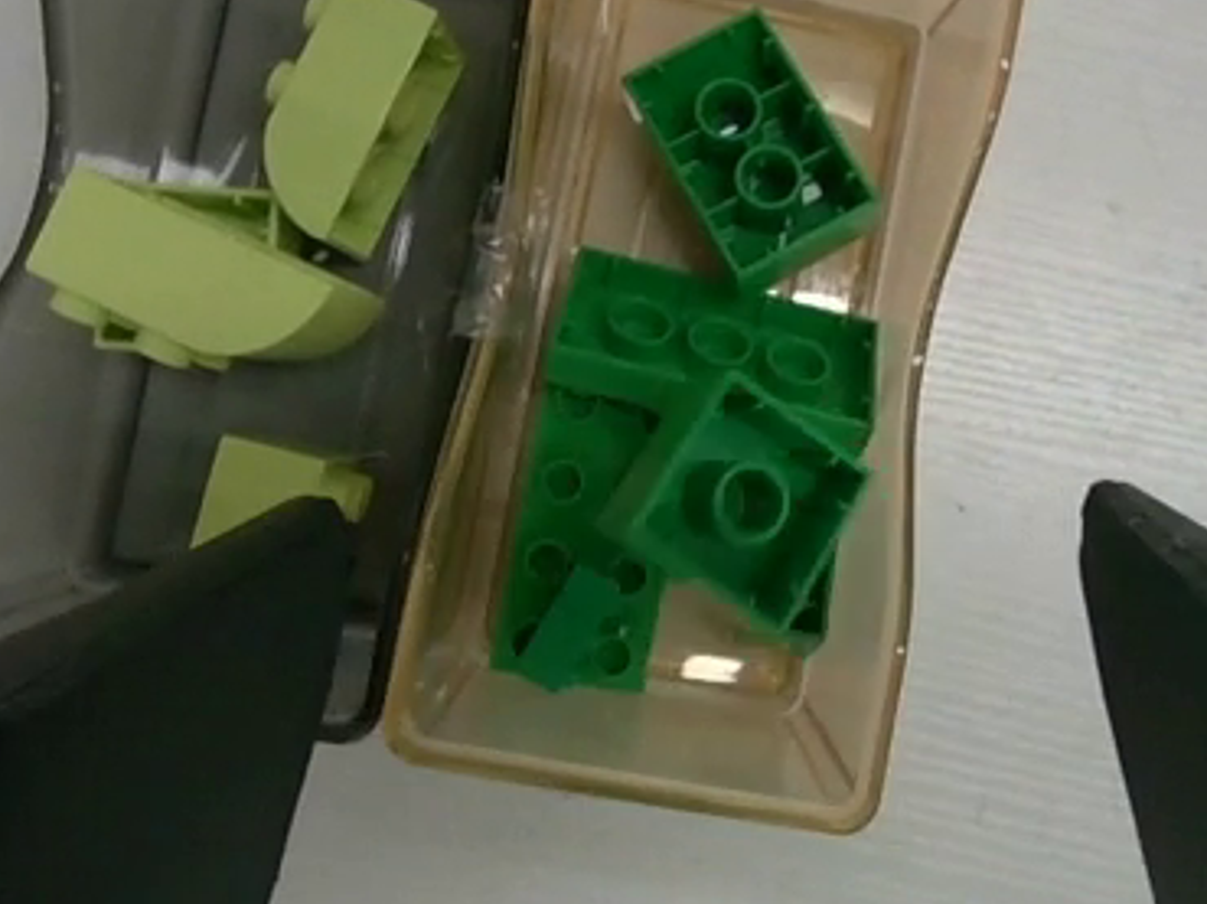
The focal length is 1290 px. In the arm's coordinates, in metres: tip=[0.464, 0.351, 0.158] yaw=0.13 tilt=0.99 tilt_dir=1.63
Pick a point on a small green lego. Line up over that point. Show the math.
Small green lego: pixel (363, 96)
Spot straight below the gripper: (681, 513)
Gap right in the picture ~ -0.058 m
Gap up in the picture ~ 0.076 m
Picture right, in the arm's axes = (cos(yaw), sin(yaw)) = (cos(0.13), sin(0.13)) = (0.992, 0.130)
Picture up, in the arm's axes = (-sin(yaw), cos(yaw)) = (-0.130, 0.992)
Move = gap right * picture right + gap up * picture up = -0.058 * (0.992, 0.130) + 0.076 * (-0.130, 0.992) = (-0.067, 0.068) m
New position = tip + move = (0.464, 0.351) + (-0.067, 0.068) = (0.397, 0.419) m
Length of the move = sqrt((-0.067)**2 + 0.068**2) = 0.095 m
Lined up to begin with (within 0.02 m)? 0.095 >= 0.02, so no
